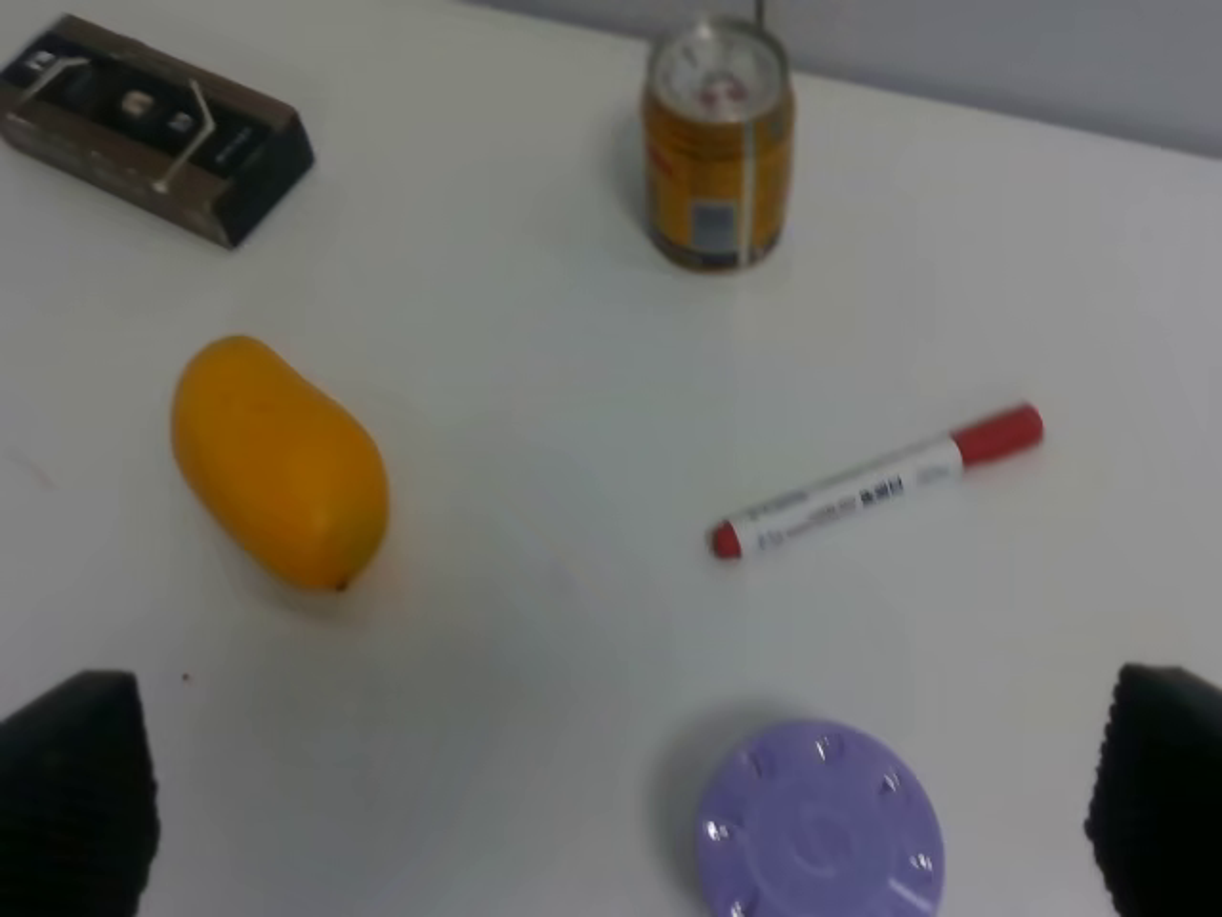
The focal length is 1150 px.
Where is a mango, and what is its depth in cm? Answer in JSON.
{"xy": [291, 476], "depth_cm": 41.7}
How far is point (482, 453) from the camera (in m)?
0.47
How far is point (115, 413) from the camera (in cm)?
49.3
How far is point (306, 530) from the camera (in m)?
0.42
